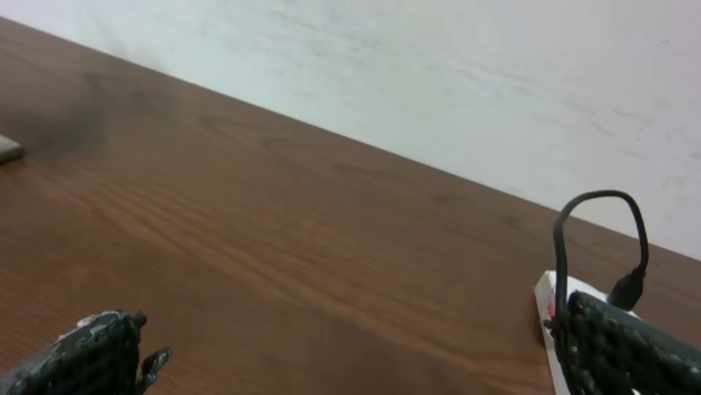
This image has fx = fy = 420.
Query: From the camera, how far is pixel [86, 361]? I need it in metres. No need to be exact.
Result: Pixel [86, 361] sits about 0.08 m away.
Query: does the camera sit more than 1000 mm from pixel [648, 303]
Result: no
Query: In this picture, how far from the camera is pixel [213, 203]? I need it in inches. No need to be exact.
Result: Estimated at 16 in.
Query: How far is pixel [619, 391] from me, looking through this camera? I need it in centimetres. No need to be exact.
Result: Its depth is about 7 cm.
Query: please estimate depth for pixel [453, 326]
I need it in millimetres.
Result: 354 mm from the camera.
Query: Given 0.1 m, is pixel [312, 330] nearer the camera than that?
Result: no
